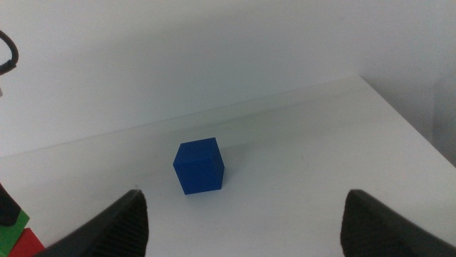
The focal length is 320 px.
Horizontal alignment with the blue block requires moving which way, left or right?
Answer:
left
From the end effector's own viewpoint, up or down to point at the green cube?
Answer:
down
How far does the hand have to reach forward to get level with the green cube, in cm? No need to be exact.
Answer:
17cm
